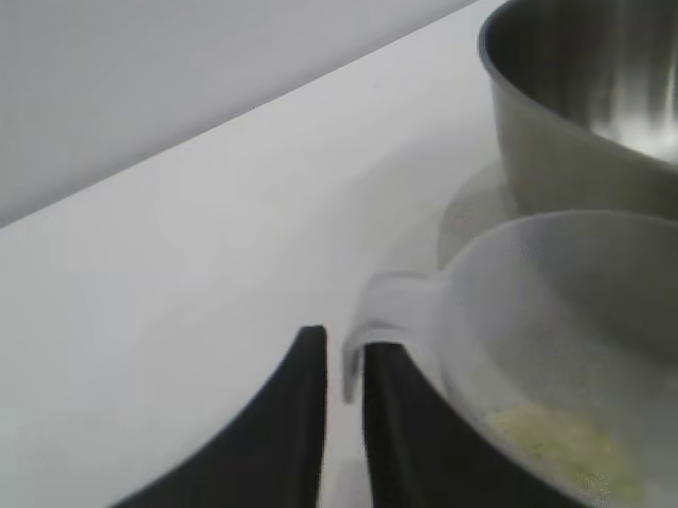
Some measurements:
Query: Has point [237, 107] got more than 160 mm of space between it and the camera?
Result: yes
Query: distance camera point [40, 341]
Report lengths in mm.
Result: about 213 mm
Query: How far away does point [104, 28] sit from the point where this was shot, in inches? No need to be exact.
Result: about 12 in
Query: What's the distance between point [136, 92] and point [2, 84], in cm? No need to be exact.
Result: about 7 cm
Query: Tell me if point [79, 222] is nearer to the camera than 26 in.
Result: yes
